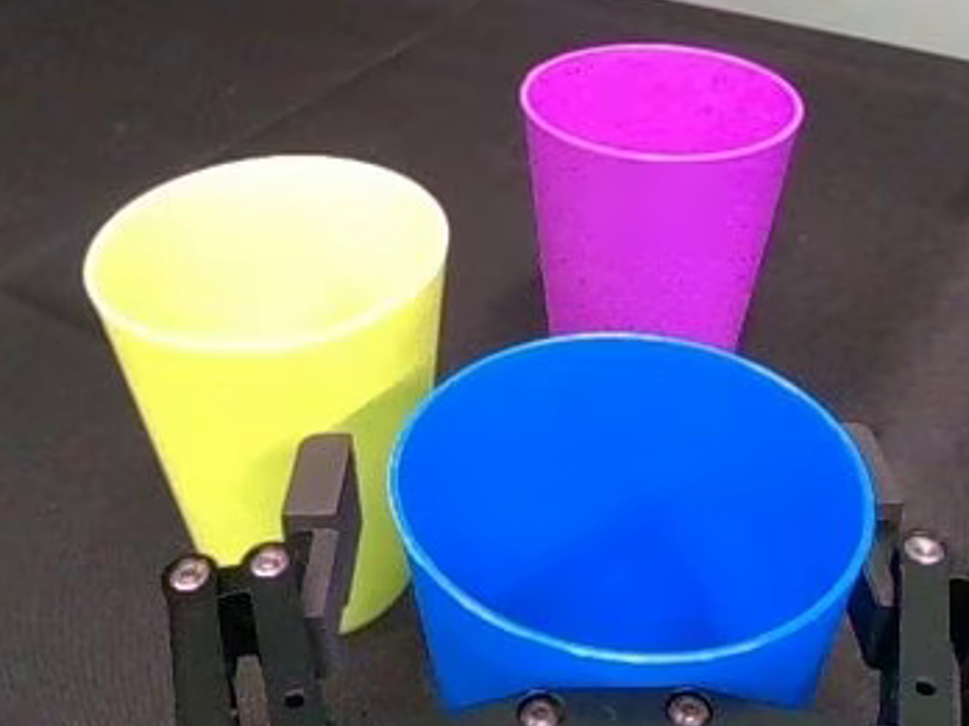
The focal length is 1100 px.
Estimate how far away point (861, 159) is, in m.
0.396
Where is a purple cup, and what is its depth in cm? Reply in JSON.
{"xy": [675, 243], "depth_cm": 22.8}
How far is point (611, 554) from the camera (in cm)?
19.2
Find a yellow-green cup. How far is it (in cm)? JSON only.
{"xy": [265, 290], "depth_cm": 22.3}
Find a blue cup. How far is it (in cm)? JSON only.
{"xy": [630, 513], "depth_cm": 18.9}
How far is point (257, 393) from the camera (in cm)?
17.4
